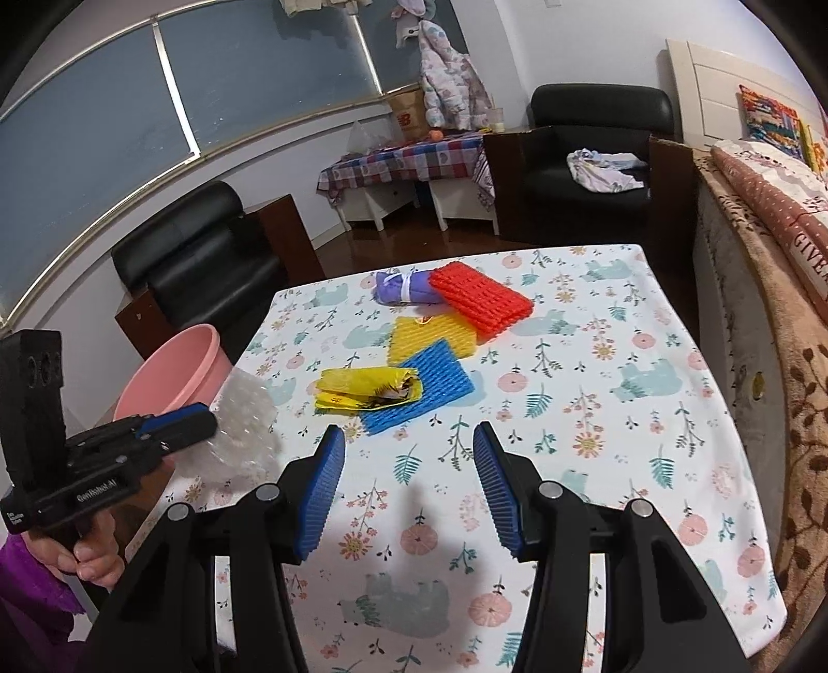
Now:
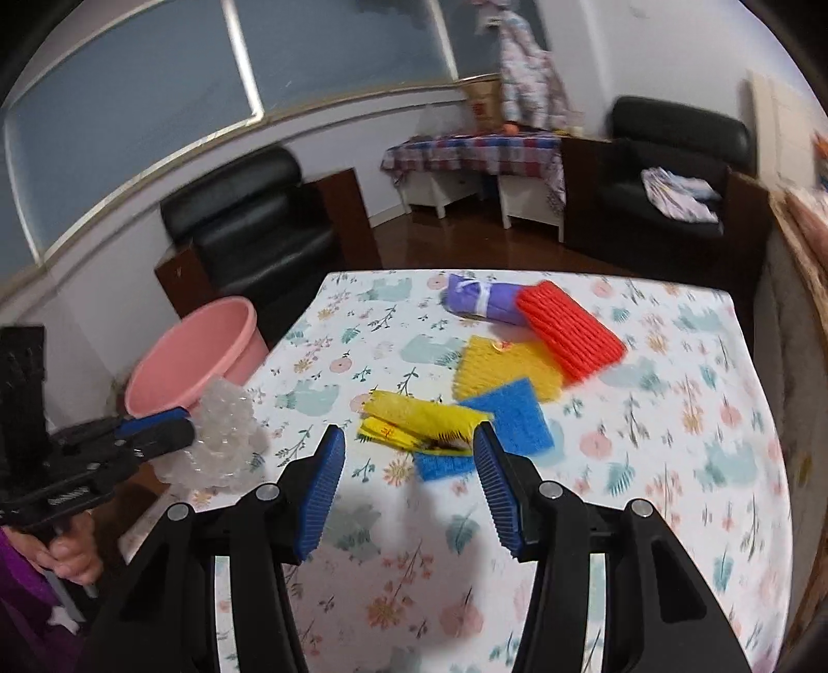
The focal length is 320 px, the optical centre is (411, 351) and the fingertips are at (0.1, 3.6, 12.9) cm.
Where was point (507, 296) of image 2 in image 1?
[424, 281]
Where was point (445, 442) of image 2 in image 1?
[380, 396]
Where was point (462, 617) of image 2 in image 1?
[419, 538]
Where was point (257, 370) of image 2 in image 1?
[225, 382]
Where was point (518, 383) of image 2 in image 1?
[438, 345]
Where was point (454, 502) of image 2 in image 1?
[397, 446]
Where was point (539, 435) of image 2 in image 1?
[460, 382]
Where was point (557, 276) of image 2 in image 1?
[470, 258]
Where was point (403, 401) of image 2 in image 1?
[345, 373]
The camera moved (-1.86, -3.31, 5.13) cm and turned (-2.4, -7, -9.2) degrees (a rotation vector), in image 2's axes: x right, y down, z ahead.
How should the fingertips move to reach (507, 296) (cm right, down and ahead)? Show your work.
In image 1: (424, 281)
Lens distortion: too large to triangulate
Depth by eye ≈ 27.6 cm
Right of the camera ≈ 8.7 cm
Down from the camera ≈ -4.9 cm
Offset = (right, down, depth) - fingertips = (8.7, -4.9, 27.6) - (0.1, 3.6, 12.9) = (8.6, -8.5, 14.7) cm
Between the fingers? no
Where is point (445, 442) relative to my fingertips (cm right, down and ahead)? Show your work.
In image 1: (380, 396)
Lens distortion: small
Without the rotation = (380, 396) rotated by (2.4, 7, 9.2) degrees = (413, 380)
Shift in y = 380 - 442 = -62 px
Pixels from centre = 380 - 351 = 29 px
Depth = (focal length × move down - pixels from centre × move ahead) / shift = (320 × (-3.31) - 29 × 5.13) / (-62) = (-1059.2 - 148.77) / (-62) = -1207.97 / (-62) = 19.5 cm
Right of the camera ≈ 2.1 cm
Down from the camera ≈ 5.7 cm
Offset = (right, down, depth) - fingertips = (2.1, 5.7, 19.5) - (0.1, 3.6, 12.9) = (2.0, 2.1, 6.6) cm
Between the fingers? no
